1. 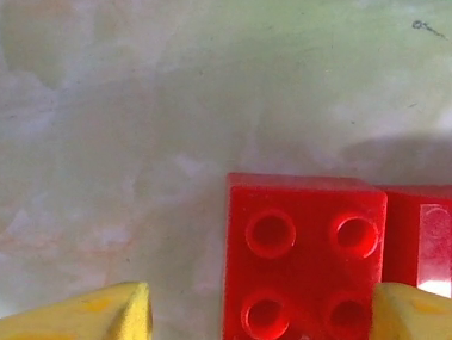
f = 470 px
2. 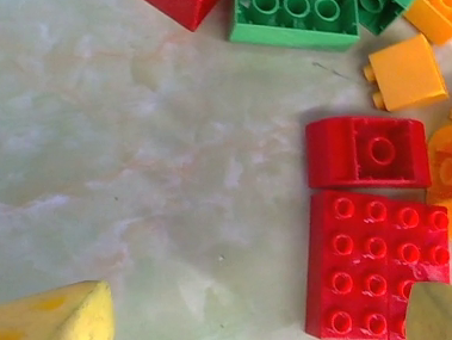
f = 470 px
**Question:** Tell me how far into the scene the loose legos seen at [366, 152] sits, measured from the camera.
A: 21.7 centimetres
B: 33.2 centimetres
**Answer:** A

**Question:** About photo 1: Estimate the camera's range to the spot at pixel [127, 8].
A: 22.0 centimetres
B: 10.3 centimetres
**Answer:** B

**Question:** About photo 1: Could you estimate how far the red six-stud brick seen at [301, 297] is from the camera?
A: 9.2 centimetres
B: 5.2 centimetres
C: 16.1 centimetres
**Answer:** A

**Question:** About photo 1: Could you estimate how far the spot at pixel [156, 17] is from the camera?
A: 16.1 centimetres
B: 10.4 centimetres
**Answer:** B

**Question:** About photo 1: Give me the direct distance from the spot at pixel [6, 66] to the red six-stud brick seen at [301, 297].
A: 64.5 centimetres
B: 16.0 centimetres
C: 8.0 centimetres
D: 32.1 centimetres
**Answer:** C

